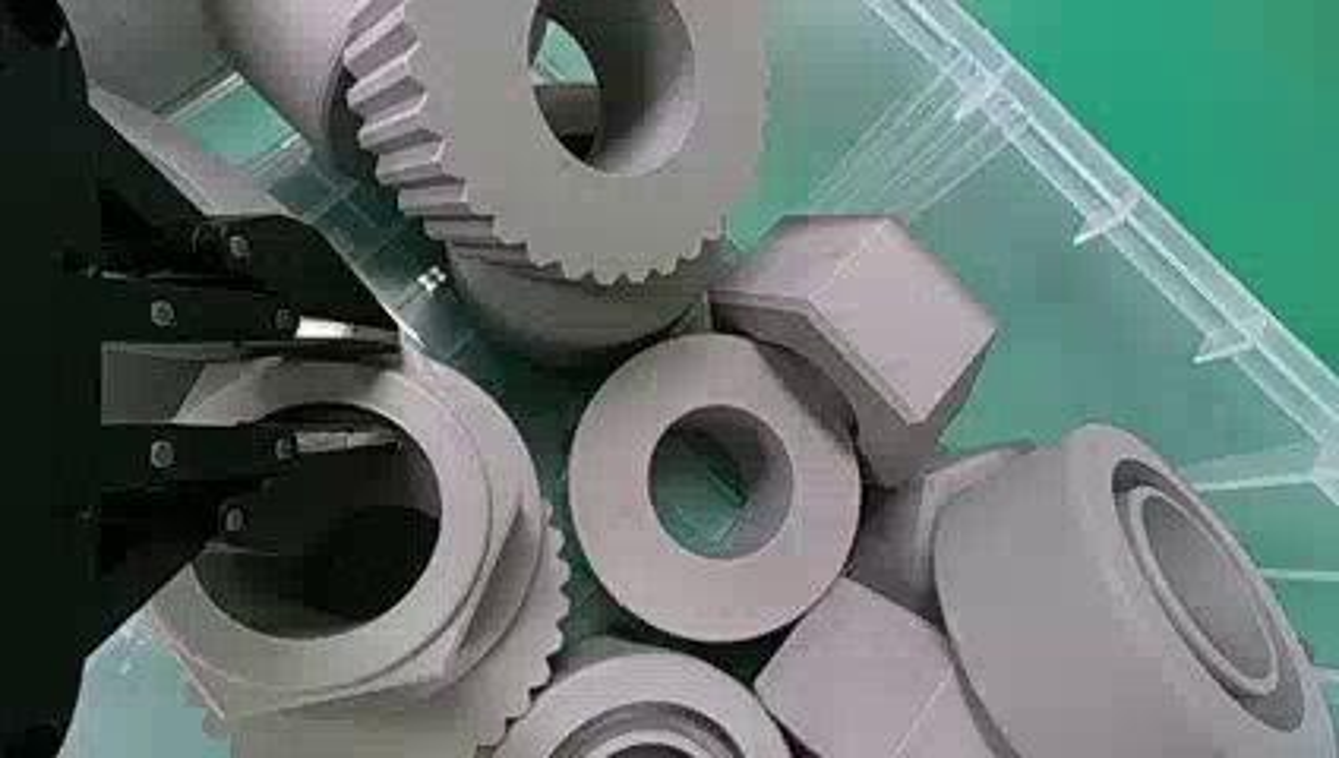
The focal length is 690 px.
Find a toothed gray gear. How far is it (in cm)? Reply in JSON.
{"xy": [611, 213], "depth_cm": 17.5}
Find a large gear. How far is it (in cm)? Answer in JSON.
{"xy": [453, 724], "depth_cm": 18.9}
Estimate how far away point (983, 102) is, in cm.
17.8
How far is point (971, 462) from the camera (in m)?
0.247
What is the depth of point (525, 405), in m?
0.265
